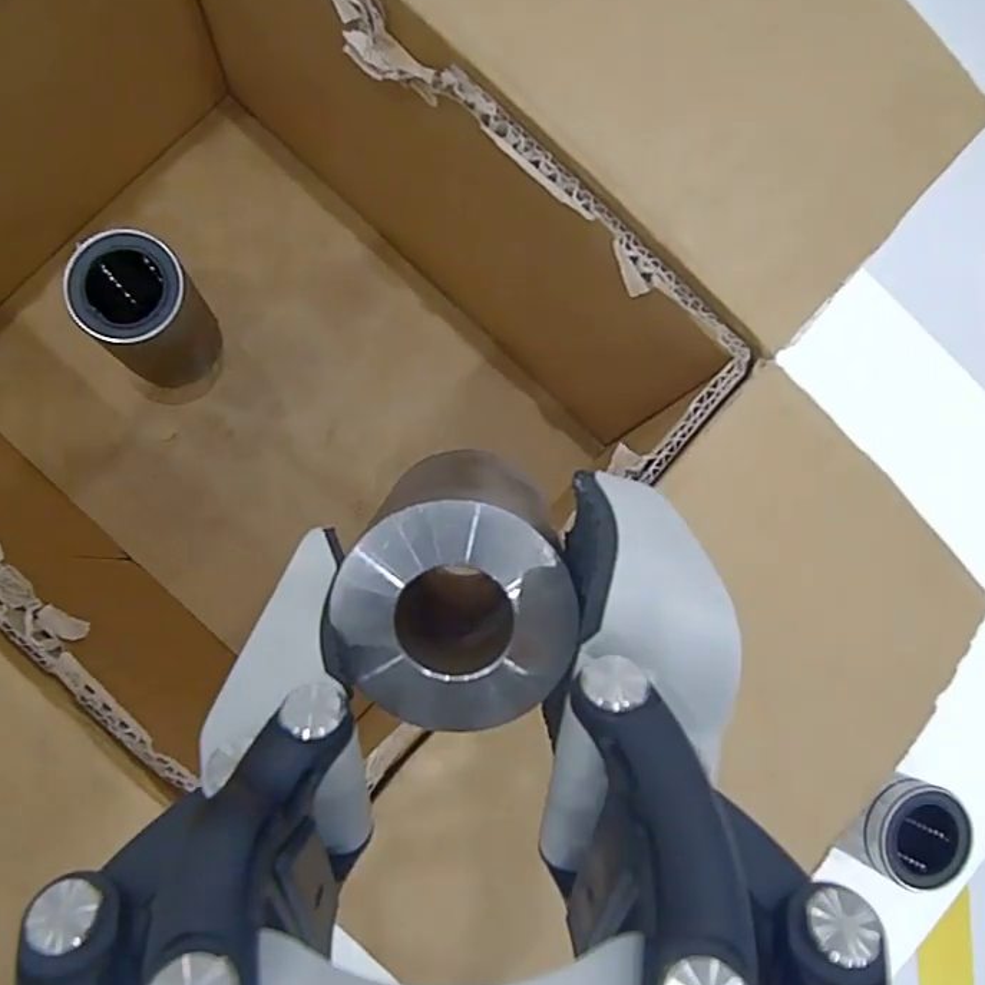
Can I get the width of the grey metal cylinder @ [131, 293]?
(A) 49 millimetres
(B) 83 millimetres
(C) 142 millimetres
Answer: A
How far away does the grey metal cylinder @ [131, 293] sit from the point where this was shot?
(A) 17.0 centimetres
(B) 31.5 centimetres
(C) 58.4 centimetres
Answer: B
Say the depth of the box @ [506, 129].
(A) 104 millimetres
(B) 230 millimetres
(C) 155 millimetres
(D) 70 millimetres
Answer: B
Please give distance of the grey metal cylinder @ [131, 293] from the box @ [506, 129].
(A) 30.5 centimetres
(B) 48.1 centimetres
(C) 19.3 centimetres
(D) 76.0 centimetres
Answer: C
